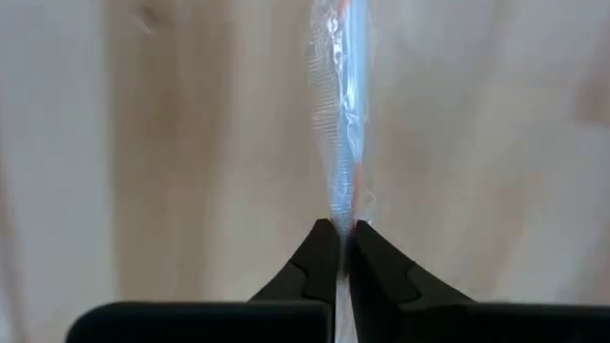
**Question:** Could you estimate how far the spot at pixel <157, 135> is from the camera? (in cm) Leave out the unit.
**Answer:** 11.8

**Question:** Could you estimate how far the spot at pixel <419, 96> is from the camera? (in cm) Leave out the unit.
**Answer:** 12.1

**Question:** Could you estimate how far the spot at pixel <230, 225> is from the camera? (in cm) Leave out the unit.
**Answer:** 13.3

**Question:** Could you estimate how far the spot at pixel <36, 282> is from the camera? (in cm) Leave out the unit.
**Answer:** 13.5

**Question:** Could you estimate how far the spot at pixel <177, 221> is from the camera? (in cm) Leave out the unit.
**Answer:** 13.0

**Question:** Could you estimate how far the spot at pixel <445, 198> is from the camera? (in cm) Leave out the unit.
**Answer:** 13.7

